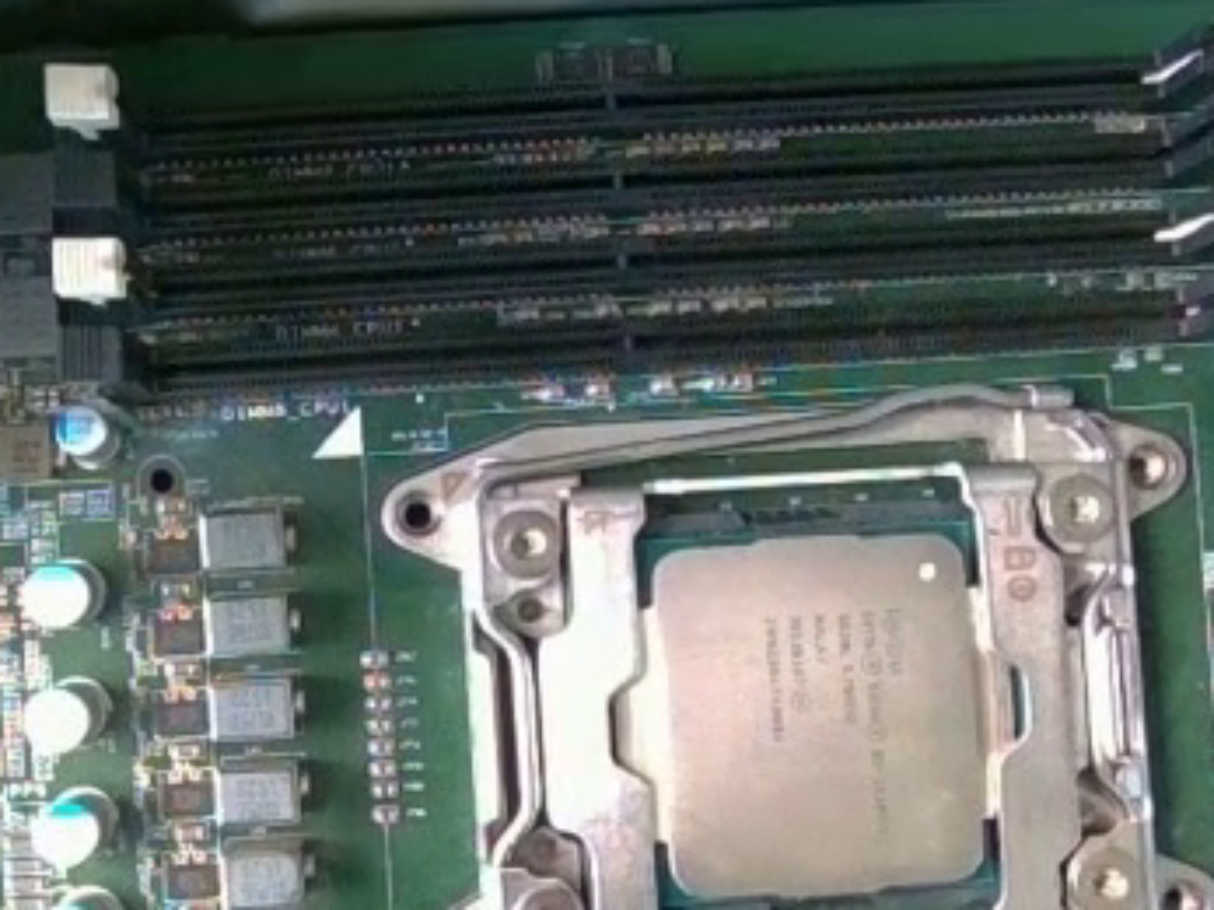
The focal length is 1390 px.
Question: Can the camera see the cpu right now?
Answer: yep

